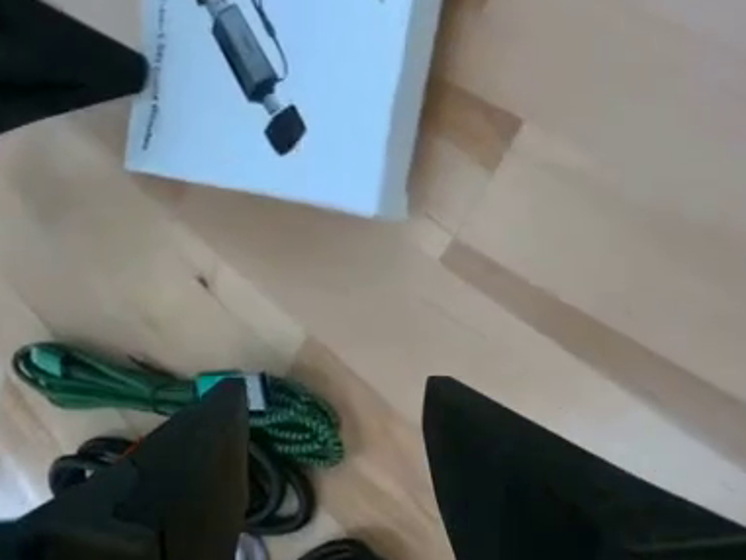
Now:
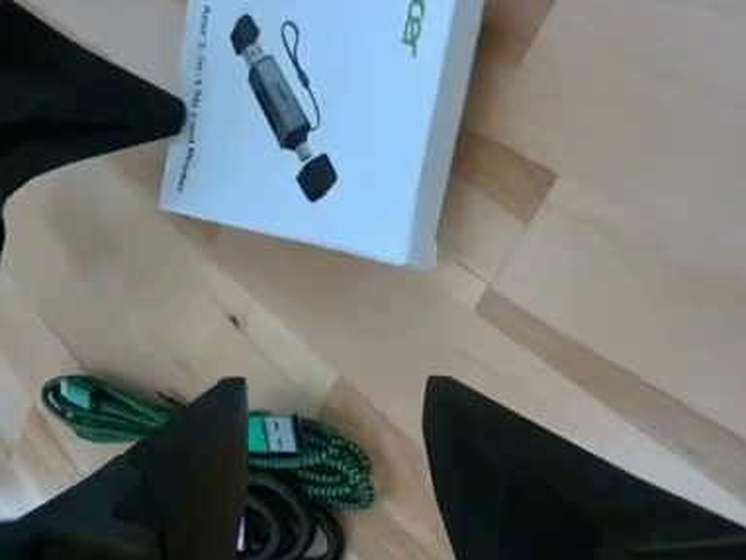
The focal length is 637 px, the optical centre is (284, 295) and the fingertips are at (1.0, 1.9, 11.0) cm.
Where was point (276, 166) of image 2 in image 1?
[243, 120]
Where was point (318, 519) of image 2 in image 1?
[288, 477]
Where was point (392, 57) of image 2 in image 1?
[359, 3]
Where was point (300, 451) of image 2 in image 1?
[269, 408]
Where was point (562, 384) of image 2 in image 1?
[530, 335]
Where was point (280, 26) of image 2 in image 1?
out of view
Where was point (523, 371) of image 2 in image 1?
[491, 322]
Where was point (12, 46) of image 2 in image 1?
out of view
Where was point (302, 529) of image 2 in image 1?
[273, 487]
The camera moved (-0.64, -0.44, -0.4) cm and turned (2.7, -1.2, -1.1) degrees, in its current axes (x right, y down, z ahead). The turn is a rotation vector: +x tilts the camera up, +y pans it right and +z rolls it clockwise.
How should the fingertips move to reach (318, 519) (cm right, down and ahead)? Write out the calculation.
Match in image 1: (288, 477)
Lens distortion: small
Without the rotation = (288, 477) rotated by (-2.7, 1.2, 1.1) degrees = (298, 510)
Disparity in x = 298 − 318 = -20 px
Pixels from centre = 298 − 284 = 14 px
Depth = (focal length × move right − pixels from centre × move ahead) / disparity = (637 × (-0.64) − 14 × (-0.4)) / (-20) = (-407.68 − (-5.6)) / (-20) = -402.08 / (-20) = 20.1 cm
Right of the camera = (x − centre x) × depth / focal length = (318 − 284) × 20.1 / 637 = 1.1 cm
Down from the camera = (y − centre y) × depth / focal length = (519 − 295) × 20.1 / 637 = 7.1 cm
From the fingertips = (right, down, depth) − fingertips = (1.1, 7.1, 20.1) − (1.0, 1.9, 11.0) = (0.1, 5.2, 9.1) cm
If I closed now, would that point be between the fingertips? no
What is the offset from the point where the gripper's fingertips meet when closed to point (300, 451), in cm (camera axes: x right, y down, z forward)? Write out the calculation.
Match in image 1: (269, 408)
Lens distortion: small
Without the rotation = (269, 408) rotated by (-2.7, 1.2, 1.1) degrees = (280, 439)
Disparity in x = 280 − 300 = -20 px
Pixels from centre = 280 − 284 = -4 px
Depth = (focal length × move right − pixels from centre × move ahead) / disparity = (637 × (-0.64) − (-4) × (-0.4)) / (-20) = (-407.68 − 1.6) / (-20) = -409.28 / (-20) = 20.5 cm
Right of the camera = (x − centre x) × depth / focal length = (300 − 284) × 20.5 / 637 = 0.5 cm
Down from the camera = (y − centre y) × depth / focal length = (451 − 295) × 20.5 / 637 = 5.0 cm
From the fingertips = (right, down, depth) − fingertips = (0.5, 5.0, 20.5) − (1.0, 1.9, 11.0) = (-0.5, 3.1, 9.5) cm
If I closed now, would that point be between the fingertips? no
